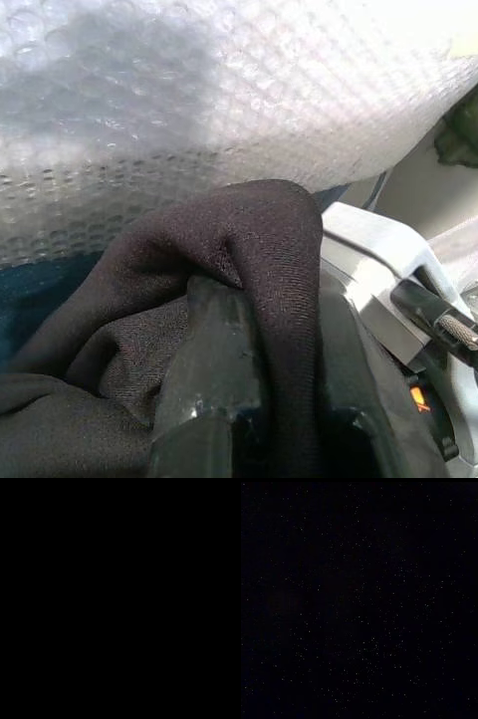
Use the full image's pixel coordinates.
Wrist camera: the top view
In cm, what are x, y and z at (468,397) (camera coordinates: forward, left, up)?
(12.4, -7.1, -4.9)

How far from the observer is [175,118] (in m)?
0.142

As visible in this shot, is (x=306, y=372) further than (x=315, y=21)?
No

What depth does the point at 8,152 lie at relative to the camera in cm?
12.1

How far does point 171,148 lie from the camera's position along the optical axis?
0.506 feet

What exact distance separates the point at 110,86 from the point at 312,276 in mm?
87

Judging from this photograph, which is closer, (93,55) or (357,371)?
(357,371)

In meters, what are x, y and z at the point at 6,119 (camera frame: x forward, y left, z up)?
(0.112, 0.066, 0.034)

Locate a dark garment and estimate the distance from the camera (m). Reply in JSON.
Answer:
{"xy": [166, 298], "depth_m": 0.100}

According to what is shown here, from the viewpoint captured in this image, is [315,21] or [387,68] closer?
[315,21]

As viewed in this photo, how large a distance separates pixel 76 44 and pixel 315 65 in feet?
0.298

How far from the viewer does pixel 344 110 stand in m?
0.189

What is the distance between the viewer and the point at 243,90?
0.149 m

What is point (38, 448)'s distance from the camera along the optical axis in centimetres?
8.6

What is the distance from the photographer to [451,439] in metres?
0.129

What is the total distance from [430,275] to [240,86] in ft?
0.297

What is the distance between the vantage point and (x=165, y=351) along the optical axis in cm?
9.3

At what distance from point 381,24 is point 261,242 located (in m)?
0.131
